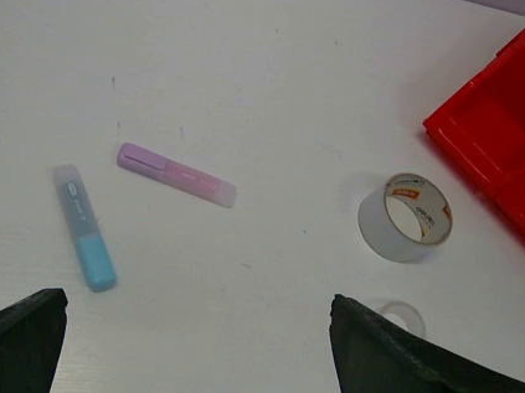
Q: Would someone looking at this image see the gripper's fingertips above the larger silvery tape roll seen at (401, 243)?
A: no
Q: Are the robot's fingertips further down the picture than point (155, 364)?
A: no
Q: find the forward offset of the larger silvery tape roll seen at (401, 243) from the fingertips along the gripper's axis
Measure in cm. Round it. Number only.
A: 23
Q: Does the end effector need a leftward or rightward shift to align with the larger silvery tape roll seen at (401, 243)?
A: right
